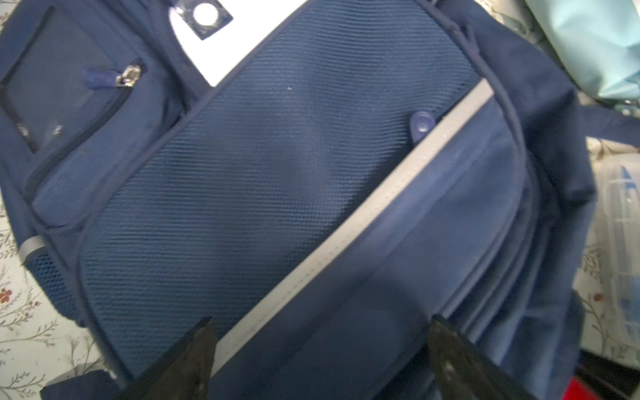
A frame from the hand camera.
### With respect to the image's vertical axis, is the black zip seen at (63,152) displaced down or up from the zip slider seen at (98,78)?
Down

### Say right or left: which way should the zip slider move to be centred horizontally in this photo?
Right

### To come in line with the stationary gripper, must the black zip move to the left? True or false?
False

